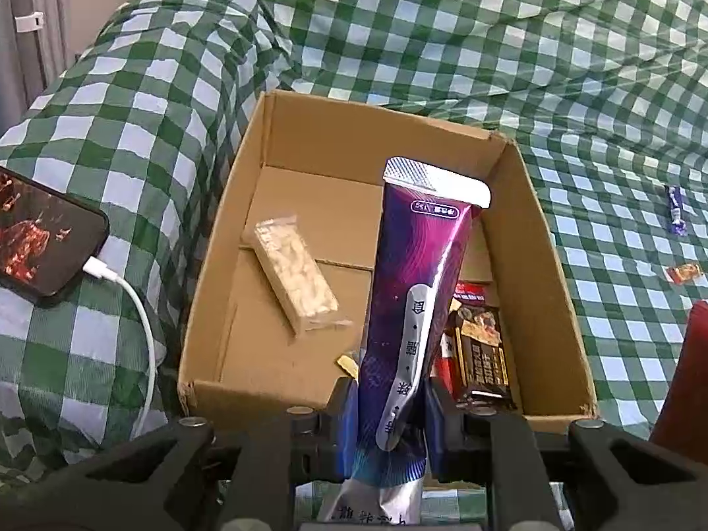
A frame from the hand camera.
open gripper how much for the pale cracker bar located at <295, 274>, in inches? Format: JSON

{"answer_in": 1.8}

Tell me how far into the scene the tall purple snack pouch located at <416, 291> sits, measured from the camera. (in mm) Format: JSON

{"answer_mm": 154}

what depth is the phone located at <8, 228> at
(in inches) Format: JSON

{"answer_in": 9.4}

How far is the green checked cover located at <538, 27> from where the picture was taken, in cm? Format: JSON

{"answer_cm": 69.3}

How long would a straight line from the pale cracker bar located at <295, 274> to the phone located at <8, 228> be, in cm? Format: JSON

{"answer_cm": 24.3}

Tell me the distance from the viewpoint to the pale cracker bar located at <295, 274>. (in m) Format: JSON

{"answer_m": 0.422}

